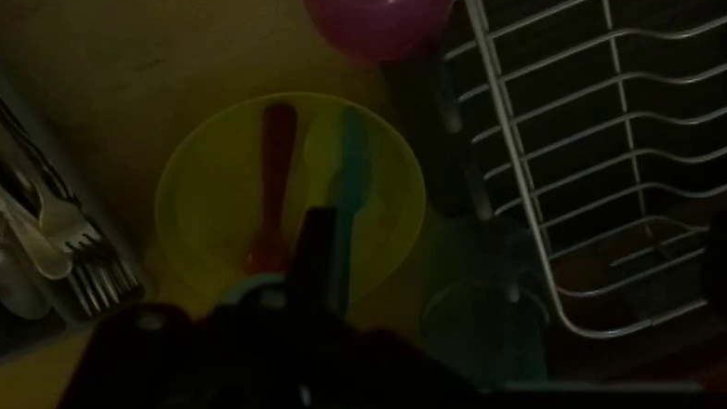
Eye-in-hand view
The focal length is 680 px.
What's the straight distance from the yellow bowl at (207,187) over to the surface at (348,287)?
Answer: 125 mm
I'd like the distance from the camera to the surface at (247,3).
Answer: 406 mm
The yellow bowl at (207,187): how much farther than the surface at (280,307)?
Answer: 358 mm
Need depth of the surface at (611,242) from the camera.
Answer: 496 mm
